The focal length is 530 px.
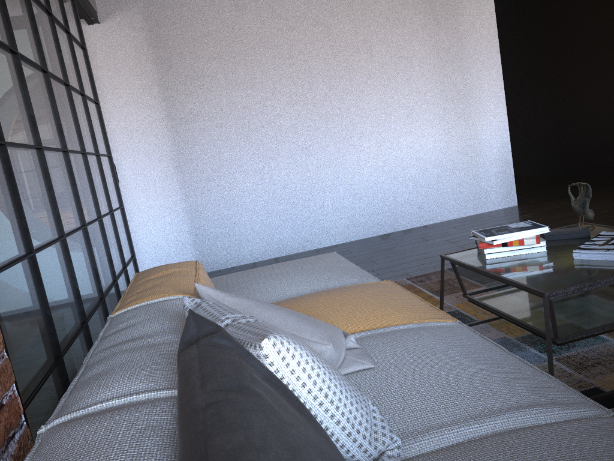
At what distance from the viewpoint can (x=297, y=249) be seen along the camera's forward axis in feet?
17.2

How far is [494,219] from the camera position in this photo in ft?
16.8

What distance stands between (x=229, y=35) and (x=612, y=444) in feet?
15.3

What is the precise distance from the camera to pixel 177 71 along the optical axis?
4827mm

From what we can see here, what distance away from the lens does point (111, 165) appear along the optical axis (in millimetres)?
3849

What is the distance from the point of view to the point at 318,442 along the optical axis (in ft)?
2.33

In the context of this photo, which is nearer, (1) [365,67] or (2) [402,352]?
(2) [402,352]

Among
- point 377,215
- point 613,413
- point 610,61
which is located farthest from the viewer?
point 610,61

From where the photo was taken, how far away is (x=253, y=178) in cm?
508

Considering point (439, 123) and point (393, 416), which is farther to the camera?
point (439, 123)

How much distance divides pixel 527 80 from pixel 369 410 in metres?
7.54

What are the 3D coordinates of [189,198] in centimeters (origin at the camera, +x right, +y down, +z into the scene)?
(-110, -33, 499)

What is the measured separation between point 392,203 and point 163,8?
2.82m

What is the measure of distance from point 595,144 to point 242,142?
4.36 metres

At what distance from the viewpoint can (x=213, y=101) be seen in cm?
492

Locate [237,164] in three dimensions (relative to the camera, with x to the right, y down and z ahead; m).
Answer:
(-0.66, -0.66, 5.04)

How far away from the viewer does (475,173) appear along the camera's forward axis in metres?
5.53

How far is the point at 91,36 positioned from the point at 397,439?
4698 millimetres

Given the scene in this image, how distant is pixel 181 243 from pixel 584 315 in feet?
12.3

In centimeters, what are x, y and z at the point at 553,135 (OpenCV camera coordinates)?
(333, -133, 719)

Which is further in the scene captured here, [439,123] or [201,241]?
[439,123]

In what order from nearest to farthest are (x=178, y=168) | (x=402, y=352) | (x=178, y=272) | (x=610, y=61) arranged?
(x=402, y=352) → (x=178, y=272) → (x=178, y=168) → (x=610, y=61)

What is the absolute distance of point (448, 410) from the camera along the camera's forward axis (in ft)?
3.65
